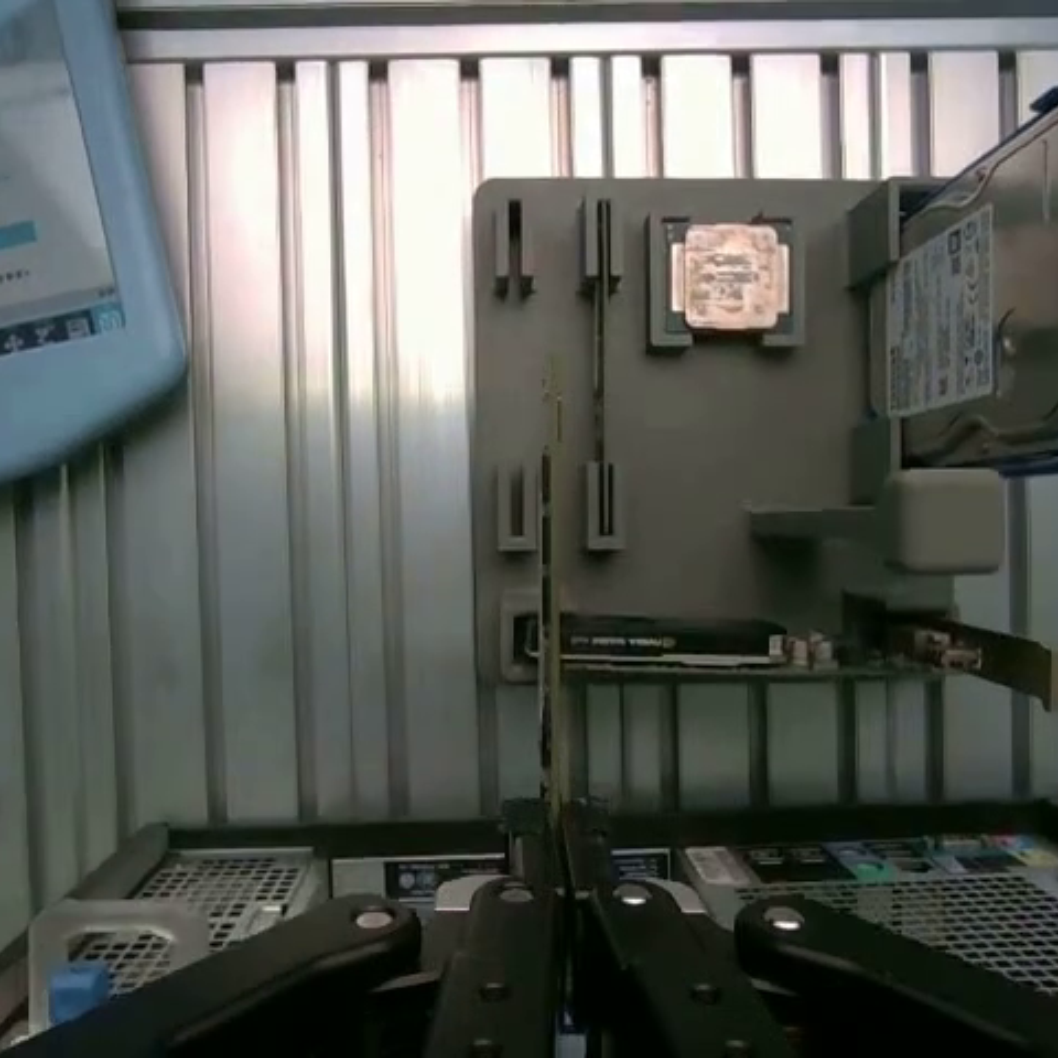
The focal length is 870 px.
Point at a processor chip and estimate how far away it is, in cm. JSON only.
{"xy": [737, 263], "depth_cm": 35.8}
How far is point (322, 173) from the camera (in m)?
0.376
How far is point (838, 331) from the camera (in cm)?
37.2
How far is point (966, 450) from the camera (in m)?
0.297
